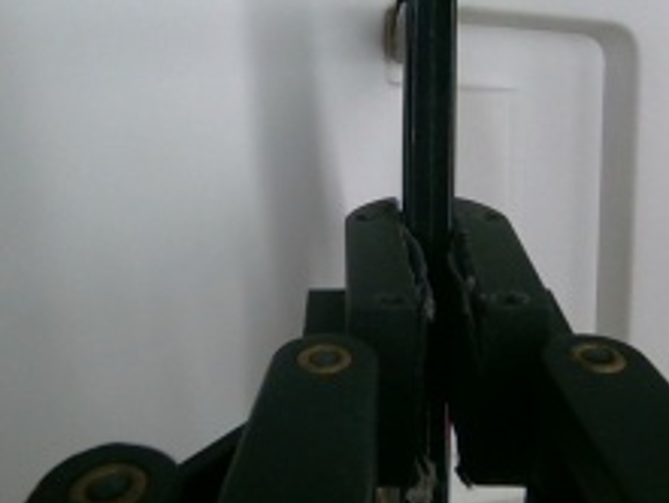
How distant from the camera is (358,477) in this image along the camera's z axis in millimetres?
58

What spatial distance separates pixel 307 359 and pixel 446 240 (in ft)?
0.121

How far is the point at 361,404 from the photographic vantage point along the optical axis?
0.067 meters

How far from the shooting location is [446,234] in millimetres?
102

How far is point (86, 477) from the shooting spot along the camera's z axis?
61 millimetres

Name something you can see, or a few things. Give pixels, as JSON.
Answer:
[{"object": "handle", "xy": [425, 86]}, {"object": "lid", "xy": [152, 162]}]

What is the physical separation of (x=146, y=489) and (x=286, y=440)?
0.013 metres

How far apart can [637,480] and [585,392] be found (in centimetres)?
1.3

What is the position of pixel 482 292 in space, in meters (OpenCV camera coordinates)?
(0.019, 0.005, 0.082)

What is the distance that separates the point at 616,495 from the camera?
2.19 inches

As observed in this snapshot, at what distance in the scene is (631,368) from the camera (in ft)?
0.234

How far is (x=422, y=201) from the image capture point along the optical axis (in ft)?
0.332

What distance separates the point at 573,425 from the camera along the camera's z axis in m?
0.065

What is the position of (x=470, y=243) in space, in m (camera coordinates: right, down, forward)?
(0.020, -0.001, 0.094)
